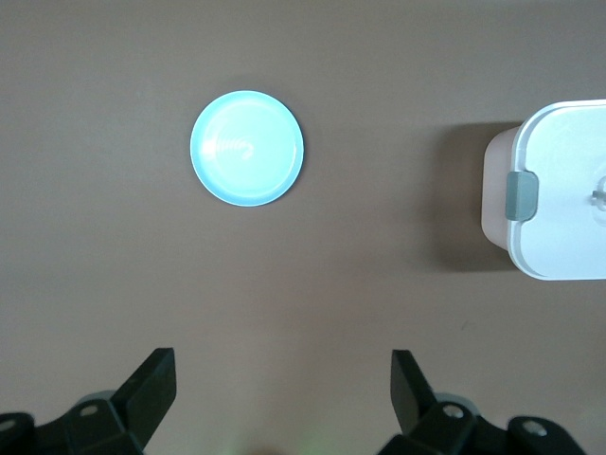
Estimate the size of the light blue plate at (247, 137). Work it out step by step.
Physical size ≈ 18.5 cm
Edge pixels: (247, 91), (247, 206)
Apparent size = 206 - 91 = 115 px
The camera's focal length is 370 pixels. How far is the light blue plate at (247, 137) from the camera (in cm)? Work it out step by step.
Depth = focal length · physical size / apparent size = 370 · 18.5 / 115 = 59.5 cm
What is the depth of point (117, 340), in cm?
67.1
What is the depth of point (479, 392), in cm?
70.2
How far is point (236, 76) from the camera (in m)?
0.60
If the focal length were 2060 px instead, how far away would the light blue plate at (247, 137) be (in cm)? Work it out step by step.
Depth = focal length · physical size / apparent size = 2060 · 18.5 / 115 = 331.4 cm
